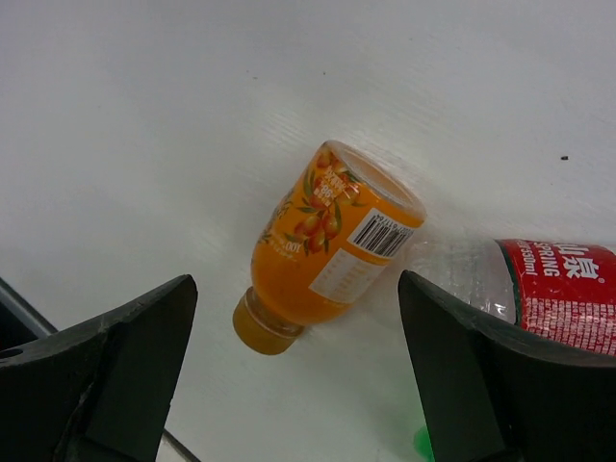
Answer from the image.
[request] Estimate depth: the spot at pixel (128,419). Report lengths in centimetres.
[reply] roughly 9.5 cm
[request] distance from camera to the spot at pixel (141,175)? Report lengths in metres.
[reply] roughly 0.275 m
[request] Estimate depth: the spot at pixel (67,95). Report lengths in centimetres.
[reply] roughly 29.5 cm
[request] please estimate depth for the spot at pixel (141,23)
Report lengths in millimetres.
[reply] roughly 280 mm
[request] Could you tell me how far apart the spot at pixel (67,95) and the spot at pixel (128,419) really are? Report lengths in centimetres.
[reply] roughly 29.1 cm
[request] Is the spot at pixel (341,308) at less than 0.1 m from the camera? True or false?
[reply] false
